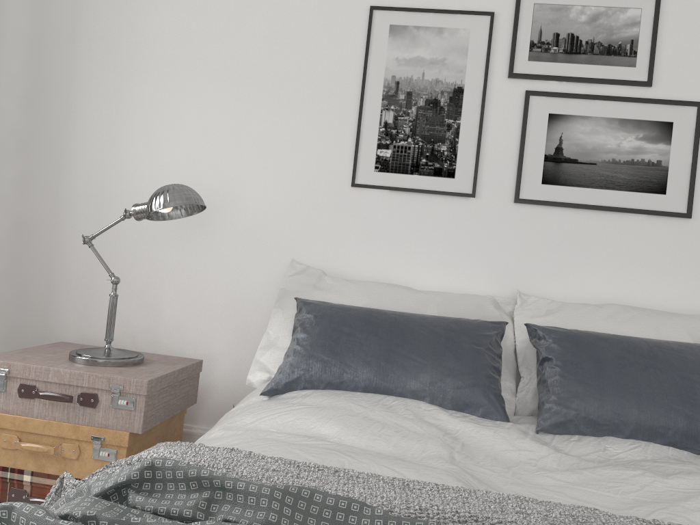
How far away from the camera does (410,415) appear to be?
184 cm

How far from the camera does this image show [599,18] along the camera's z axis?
258 cm

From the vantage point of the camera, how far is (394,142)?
2.68 meters

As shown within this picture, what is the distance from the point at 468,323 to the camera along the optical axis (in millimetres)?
2188

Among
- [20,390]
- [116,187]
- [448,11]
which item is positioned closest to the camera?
[20,390]

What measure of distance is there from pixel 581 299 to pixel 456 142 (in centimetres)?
86

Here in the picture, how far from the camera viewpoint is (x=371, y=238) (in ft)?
8.83

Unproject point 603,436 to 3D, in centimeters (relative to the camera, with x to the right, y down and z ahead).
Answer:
(80, 54, 190)

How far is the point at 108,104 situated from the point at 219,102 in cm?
54

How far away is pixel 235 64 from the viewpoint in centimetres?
279

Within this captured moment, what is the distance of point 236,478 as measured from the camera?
1.04 metres

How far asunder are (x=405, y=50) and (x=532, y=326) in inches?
52.3

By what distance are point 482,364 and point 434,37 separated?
1475mm

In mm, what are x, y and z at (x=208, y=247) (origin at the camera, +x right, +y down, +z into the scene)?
(-652, -71, 2785)

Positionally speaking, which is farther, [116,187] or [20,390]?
[116,187]

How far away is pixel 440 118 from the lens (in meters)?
2.66

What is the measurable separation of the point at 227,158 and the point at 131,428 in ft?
4.19

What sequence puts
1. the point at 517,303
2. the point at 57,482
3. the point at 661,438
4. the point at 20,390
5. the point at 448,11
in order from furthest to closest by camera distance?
the point at 448,11, the point at 517,303, the point at 20,390, the point at 661,438, the point at 57,482

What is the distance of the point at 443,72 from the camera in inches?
105

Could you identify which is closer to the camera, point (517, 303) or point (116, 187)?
point (517, 303)

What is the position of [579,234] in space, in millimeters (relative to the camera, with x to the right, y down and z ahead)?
(976, -118, 2581)

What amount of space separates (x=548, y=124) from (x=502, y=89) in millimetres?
248

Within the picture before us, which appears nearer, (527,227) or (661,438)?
(661,438)
